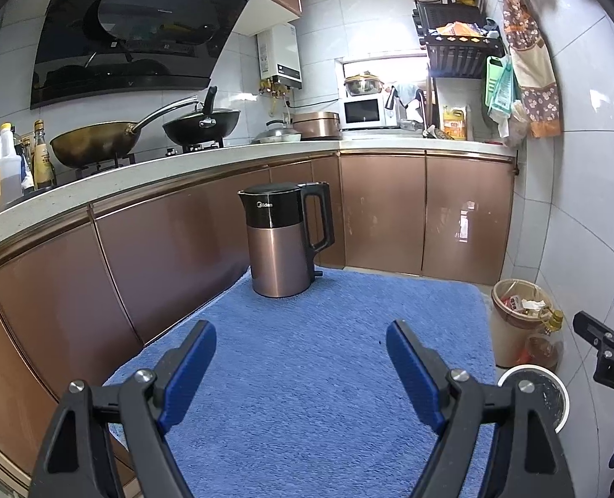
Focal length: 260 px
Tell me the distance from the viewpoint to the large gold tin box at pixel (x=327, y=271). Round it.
large gold tin box not visible
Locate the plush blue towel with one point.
(x=326, y=372)
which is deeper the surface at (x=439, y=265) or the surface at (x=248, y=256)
the surface at (x=439, y=265)
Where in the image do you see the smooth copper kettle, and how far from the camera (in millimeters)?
(x=282, y=242), 543 millimeters
